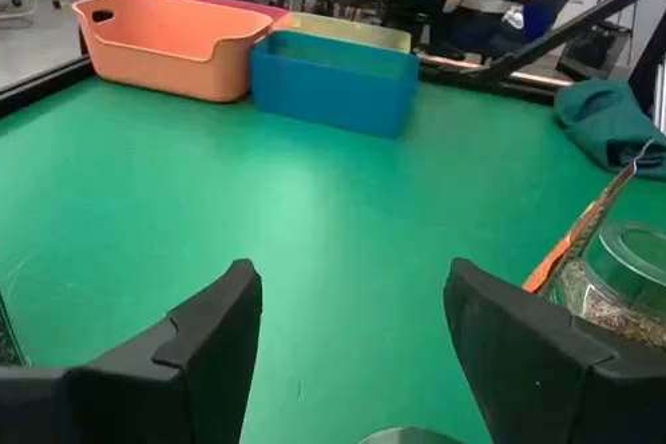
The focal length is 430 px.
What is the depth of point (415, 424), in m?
0.221
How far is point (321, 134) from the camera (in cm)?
48.1
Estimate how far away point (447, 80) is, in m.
0.722
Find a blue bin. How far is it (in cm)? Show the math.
Pixel: (339, 83)
Endpoints: (252, 67), (412, 97)
Span in pixels = sqrt((412 - 252)^2 + (97 - 67)^2) = 163 px
Physical span: about 18.2 cm
Distance = focal length * physical span / span in pixels = 430 * 18.2 / 163 = 48.0 cm
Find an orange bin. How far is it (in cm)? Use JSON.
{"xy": [195, 42], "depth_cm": 60.2}
